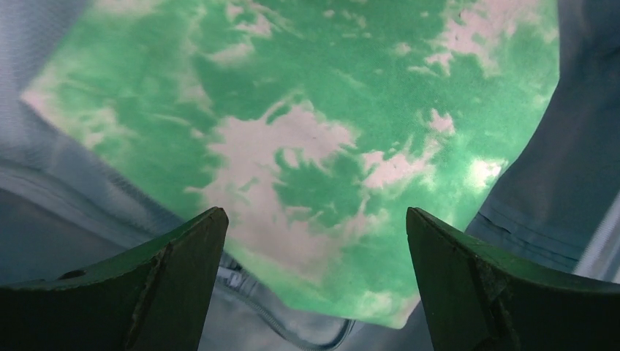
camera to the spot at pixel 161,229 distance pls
218 millimeters from the camera.
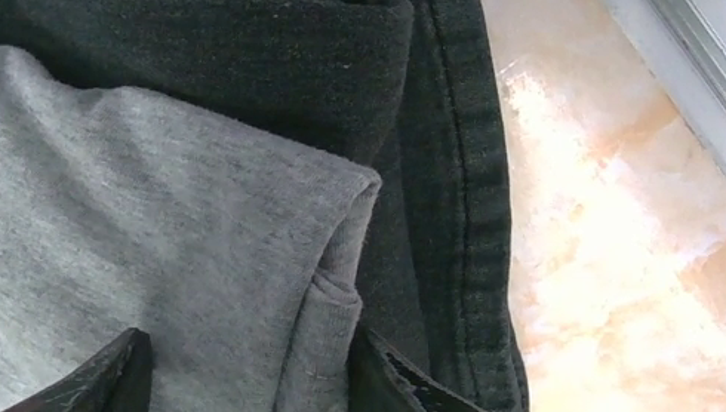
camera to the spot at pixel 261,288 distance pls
142 millimeters from the camera.
